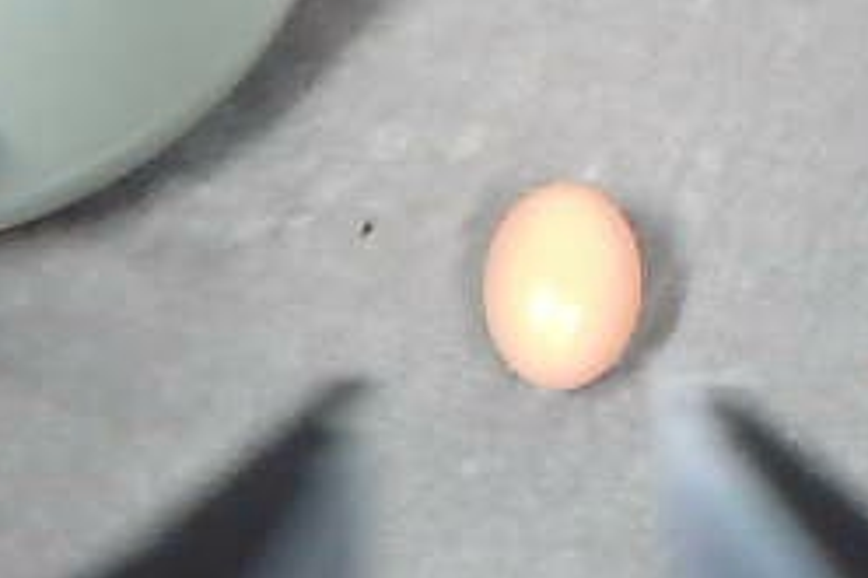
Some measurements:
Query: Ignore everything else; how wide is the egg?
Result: About 42 mm
